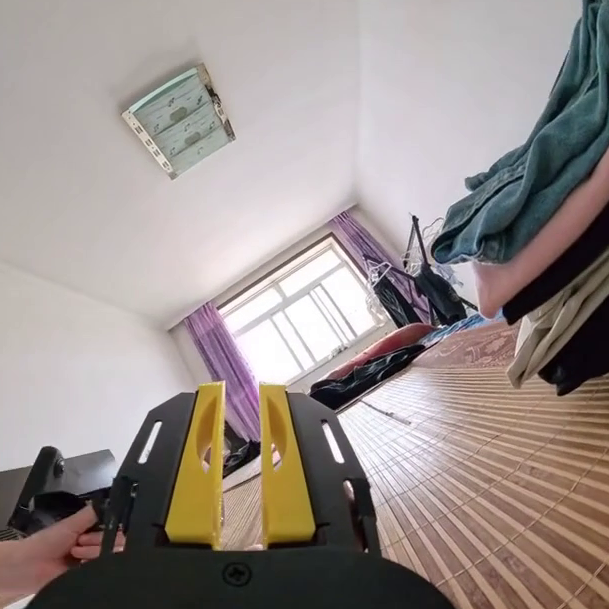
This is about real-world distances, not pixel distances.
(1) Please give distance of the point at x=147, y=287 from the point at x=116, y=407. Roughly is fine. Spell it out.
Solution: two hundred eight centimetres
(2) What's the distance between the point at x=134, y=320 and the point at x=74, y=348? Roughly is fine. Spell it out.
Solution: one hundred eighty-two centimetres
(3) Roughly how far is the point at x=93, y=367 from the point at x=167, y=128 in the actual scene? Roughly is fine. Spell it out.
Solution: two hundred seventy-four centimetres
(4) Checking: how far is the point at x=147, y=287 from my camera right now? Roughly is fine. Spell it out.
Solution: three hundred ninety-nine centimetres
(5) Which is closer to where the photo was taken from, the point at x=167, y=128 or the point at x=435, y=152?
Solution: the point at x=167, y=128
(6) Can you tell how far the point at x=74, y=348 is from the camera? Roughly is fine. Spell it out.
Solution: two hundred forty-one centimetres
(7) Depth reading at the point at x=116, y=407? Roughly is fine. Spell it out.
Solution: two hundred fifty-seven centimetres
